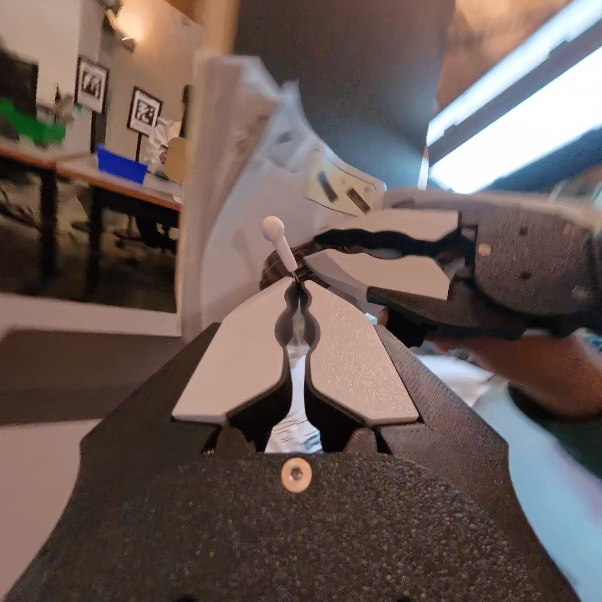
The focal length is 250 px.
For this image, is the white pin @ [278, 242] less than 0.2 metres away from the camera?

yes

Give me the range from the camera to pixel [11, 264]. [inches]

From the viewpoint of this photo, pixel [11, 264] is 57.7 inches away.

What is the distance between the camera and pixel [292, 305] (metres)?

Pixel [292, 305] sits 0.120 metres from the camera.

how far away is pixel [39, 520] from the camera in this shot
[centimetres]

The estimated depth of pixel [39, 520] from the camera is 16.7 centimetres.

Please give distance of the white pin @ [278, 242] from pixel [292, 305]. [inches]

The white pin @ [278, 242] and pixel [292, 305] are 1.2 inches apart.

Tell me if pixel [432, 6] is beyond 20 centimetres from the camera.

yes

